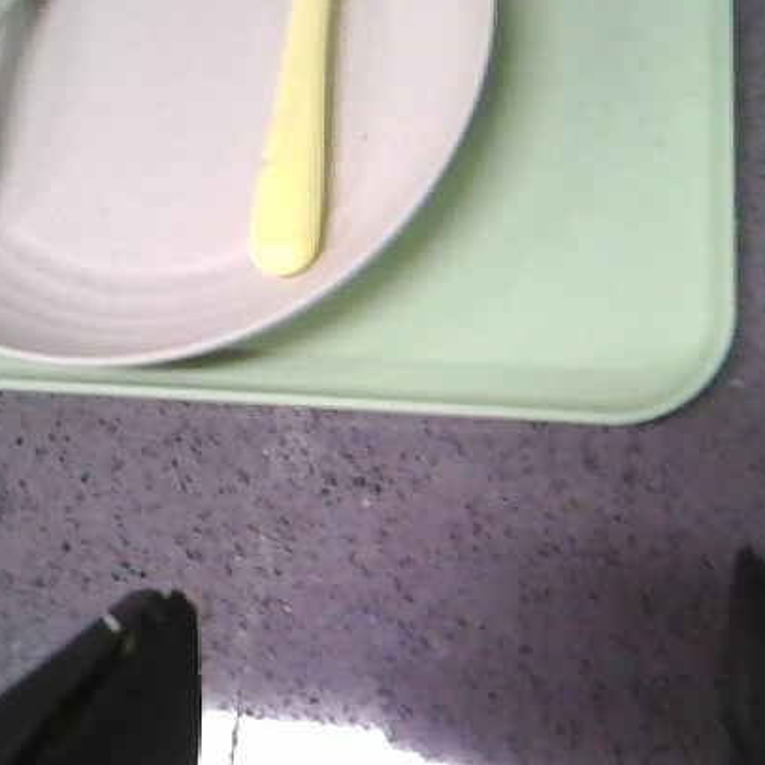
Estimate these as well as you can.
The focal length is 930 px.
Lateral offset, tool tip to the fork at <296, 136> (inches)? left 1.9 inches
In this camera frame, is the fork at <296, 136> above or below where the gripper is pointing, i.e. should it move up or down? up
What's the forward offset of the fork at <296, 136> from the fingertips along the tool axis (inches)? approx. 8.2 inches
